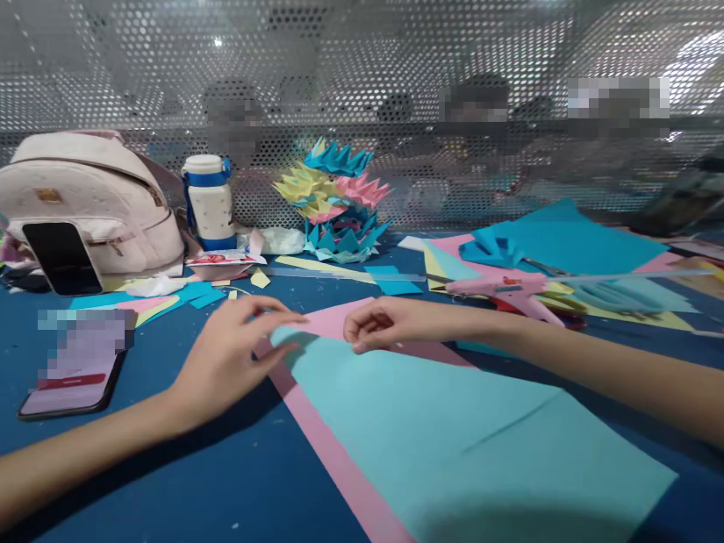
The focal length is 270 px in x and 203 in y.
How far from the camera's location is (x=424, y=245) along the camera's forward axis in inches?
25.00

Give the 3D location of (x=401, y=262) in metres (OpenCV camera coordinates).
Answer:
(0.066, -0.023, 0.561)

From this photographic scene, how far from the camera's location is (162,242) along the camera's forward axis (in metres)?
0.382

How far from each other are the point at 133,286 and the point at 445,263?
54.3 centimetres

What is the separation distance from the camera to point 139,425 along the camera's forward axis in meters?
0.155

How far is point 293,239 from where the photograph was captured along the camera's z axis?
1.711 feet

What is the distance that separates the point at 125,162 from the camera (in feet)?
0.968

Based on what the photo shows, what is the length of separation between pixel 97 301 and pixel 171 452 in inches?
11.32

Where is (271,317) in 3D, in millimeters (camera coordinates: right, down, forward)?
(-76, 54, 229)

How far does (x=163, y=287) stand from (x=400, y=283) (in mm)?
381

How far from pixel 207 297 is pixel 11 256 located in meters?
0.312

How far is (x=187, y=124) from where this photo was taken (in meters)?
2.481

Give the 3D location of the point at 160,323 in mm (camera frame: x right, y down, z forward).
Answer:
(-259, 93, 298)

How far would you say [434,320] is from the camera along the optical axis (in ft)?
0.966

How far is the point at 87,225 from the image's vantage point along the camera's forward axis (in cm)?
28.1

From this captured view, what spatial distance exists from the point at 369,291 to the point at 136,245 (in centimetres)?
38.1

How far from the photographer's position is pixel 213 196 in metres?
0.405

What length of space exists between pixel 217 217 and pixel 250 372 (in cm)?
36.1
